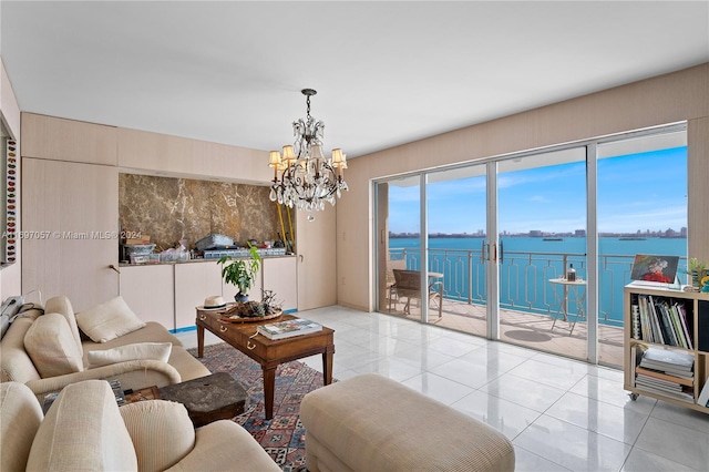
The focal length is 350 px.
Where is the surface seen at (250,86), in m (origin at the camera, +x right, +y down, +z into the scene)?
(-0.93, -1.34, 3.13)

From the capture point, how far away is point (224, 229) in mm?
5652

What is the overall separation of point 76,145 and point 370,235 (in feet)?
13.2

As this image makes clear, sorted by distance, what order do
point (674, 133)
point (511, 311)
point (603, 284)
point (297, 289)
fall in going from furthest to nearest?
point (297, 289)
point (511, 311)
point (603, 284)
point (674, 133)

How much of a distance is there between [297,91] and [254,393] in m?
2.68

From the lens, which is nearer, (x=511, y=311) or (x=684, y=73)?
(x=684, y=73)

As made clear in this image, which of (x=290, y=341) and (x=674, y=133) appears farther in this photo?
(x=674, y=133)

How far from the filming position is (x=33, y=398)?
116cm

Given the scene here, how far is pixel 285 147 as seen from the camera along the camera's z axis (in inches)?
129

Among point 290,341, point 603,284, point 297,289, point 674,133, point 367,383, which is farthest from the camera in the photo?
point 297,289

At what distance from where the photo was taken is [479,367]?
3.42 m

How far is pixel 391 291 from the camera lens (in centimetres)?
570

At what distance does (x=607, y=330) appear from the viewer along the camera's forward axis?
412 cm

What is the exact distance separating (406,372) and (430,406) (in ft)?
5.38

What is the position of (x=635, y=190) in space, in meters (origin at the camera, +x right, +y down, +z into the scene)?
(2.71, -0.44, 3.37)

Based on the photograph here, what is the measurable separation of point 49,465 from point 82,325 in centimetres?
259

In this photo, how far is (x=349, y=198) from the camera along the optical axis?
6.19m

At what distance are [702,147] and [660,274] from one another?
1.04 metres

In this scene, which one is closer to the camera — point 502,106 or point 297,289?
point 502,106

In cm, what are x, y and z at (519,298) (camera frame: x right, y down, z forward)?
(223, 85, 474)

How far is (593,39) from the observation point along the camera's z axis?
7.84 ft

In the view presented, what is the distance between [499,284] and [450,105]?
7.11 feet

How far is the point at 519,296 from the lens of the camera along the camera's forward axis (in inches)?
186
